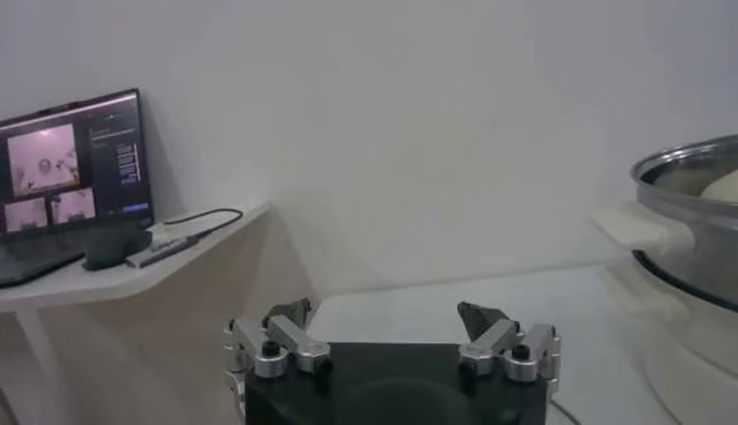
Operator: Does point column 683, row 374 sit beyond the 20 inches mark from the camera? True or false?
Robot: False.
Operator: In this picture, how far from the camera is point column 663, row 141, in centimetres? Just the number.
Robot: 57.2
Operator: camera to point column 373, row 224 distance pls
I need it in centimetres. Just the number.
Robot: 68.7
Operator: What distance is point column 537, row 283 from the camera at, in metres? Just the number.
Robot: 0.604
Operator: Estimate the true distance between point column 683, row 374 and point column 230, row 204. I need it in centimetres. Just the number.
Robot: 69.5
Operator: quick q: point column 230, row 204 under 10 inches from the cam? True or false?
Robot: False.
